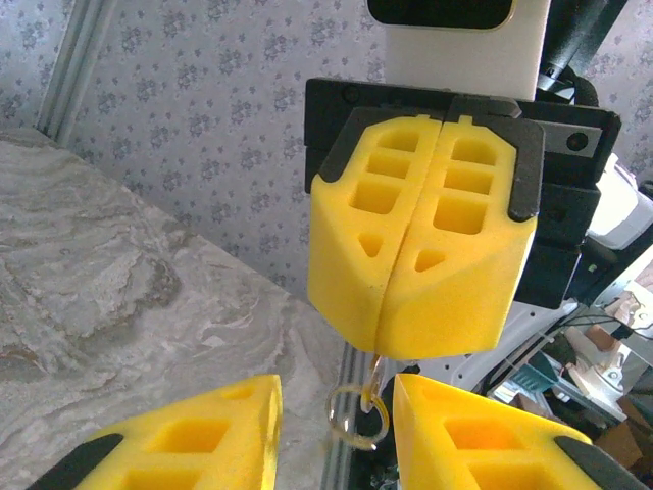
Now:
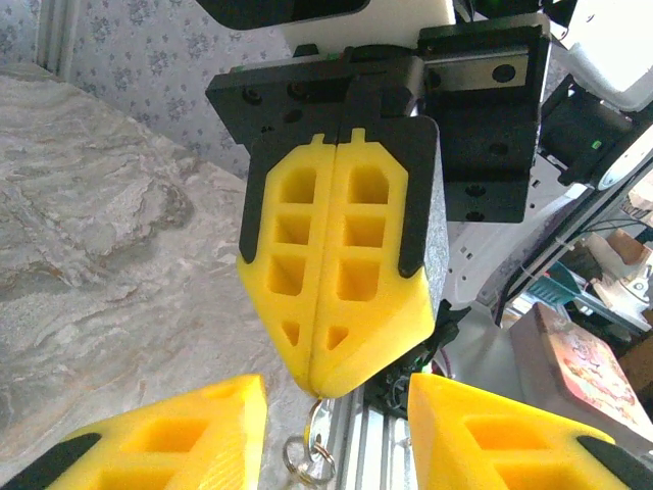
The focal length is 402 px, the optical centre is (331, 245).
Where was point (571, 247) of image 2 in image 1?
[551, 339]
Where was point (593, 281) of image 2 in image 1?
[568, 366]
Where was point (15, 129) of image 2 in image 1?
[7, 196]
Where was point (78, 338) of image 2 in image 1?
[46, 435]
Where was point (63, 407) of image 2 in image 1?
out of view
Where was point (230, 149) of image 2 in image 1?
[220, 223]
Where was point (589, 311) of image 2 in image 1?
[566, 398]
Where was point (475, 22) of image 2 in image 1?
moved
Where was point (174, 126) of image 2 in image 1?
[167, 196]
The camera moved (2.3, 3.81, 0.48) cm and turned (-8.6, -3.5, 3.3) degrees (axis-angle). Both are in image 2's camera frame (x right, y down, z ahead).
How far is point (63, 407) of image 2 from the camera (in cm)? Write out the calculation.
In image 1: out of view, so can't triangulate
Depth by eye ≈ 33.7 cm
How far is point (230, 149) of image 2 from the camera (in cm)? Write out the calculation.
In image 1: (220, 223)
Lens distortion: small
With the camera's turn undone = (220, 223) rotated by (8.6, 3.5, -3.3) degrees = (241, 168)
Parallax in y = 168 - 149 = 19 px
Pixels from centre = 168 - 245 = -77 px
Depth = (focal length · move down - pixels from centre · move ahead) / parallax = (402 · 3.81 - (-77) · 0.48) / 19 = (1531.62 - (-36.96)) / 19 = 1568.58 / 19 = 82.6 cm
